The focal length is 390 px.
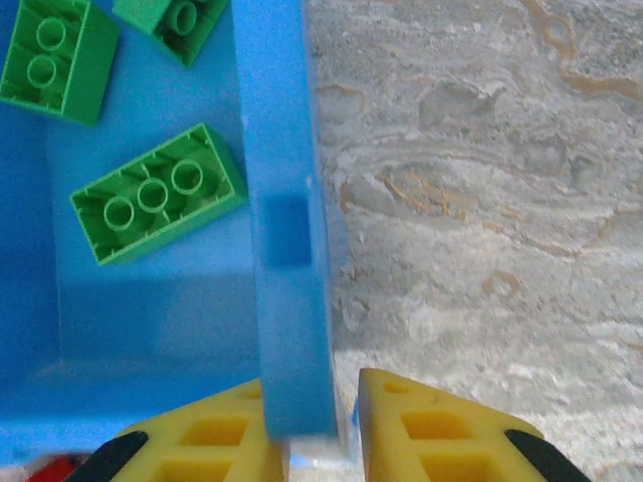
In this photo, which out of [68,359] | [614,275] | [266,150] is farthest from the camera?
[68,359]

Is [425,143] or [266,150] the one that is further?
[425,143]

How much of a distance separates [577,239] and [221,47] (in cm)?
17.2

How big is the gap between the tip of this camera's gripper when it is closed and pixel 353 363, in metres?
0.079

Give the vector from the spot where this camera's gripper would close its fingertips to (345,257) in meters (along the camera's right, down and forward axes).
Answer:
(0.009, -0.028, 0.077)

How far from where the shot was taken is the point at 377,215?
16.9 cm

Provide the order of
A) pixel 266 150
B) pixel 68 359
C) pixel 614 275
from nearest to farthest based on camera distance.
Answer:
pixel 266 150 → pixel 614 275 → pixel 68 359

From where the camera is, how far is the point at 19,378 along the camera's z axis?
164mm

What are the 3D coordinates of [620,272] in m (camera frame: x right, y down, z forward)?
(0.120, 0.013, 0.157)

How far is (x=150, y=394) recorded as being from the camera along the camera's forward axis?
0.149m

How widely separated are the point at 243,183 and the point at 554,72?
0.451ft

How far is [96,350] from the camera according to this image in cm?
17.9

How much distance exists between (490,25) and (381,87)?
52mm

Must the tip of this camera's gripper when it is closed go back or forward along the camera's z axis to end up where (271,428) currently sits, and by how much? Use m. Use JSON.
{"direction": "back", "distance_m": 0.035}

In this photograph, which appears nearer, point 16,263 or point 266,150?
point 266,150

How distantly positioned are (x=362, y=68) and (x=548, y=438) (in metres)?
0.174

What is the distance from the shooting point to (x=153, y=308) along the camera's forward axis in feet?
0.578

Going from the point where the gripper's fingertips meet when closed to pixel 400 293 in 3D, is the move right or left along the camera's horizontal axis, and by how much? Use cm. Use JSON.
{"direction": "right", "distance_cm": 3.2}

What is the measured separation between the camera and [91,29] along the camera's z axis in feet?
0.528

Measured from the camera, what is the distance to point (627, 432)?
15.6 centimetres

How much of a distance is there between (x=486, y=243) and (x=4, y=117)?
213 millimetres

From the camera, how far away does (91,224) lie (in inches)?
6.38

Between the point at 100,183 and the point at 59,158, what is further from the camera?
the point at 59,158

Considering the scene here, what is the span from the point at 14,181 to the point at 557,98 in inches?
9.19

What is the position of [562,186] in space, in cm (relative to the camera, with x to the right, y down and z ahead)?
(9.8, -2.3, 16.0)

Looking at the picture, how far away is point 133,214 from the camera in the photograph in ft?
0.525

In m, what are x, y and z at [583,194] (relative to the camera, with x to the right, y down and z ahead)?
(0.107, -0.019, 0.159)
